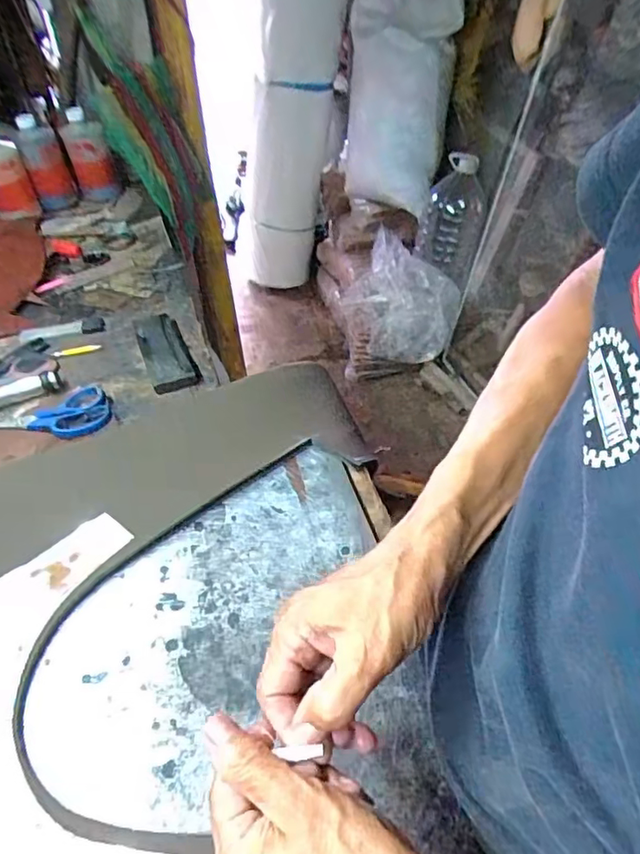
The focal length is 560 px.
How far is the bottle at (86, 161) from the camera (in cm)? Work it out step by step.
Endpoints: (72, 107), (107, 203)
True span ≈ 18.8 cm
Span in the image = sqrt((107 - 72)^2 + (203 - 107)^2) = 102 px
Depth = focal length * true span / span in the image = 560 * 18.8 / 102 = 103.2 cm
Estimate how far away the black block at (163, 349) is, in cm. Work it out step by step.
Endpoints: (154, 315), (179, 390)
True span ≈ 10.2 cm
Span in the image = sqrt((179 - 154)^2 + (390 - 315)^2) = 79 px
Depth = focal length * true span / span in the image = 560 * 10.2 / 79 = 72.3 cm
